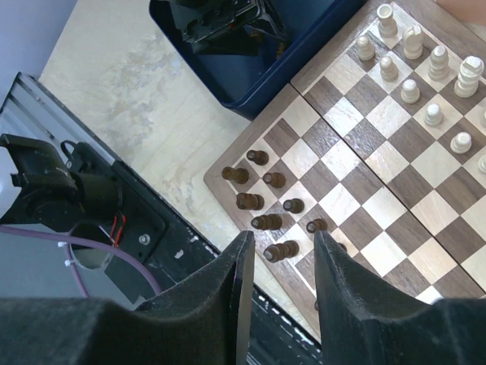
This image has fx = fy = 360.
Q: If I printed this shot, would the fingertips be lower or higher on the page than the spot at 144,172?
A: lower
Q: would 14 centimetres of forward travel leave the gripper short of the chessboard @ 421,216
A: no
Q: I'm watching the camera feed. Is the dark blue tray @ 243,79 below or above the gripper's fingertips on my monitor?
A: above
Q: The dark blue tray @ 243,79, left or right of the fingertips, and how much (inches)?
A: left by 1.9 inches
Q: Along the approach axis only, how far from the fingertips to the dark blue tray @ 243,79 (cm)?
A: 28.6 centimetres
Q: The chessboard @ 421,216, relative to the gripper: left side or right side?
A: right
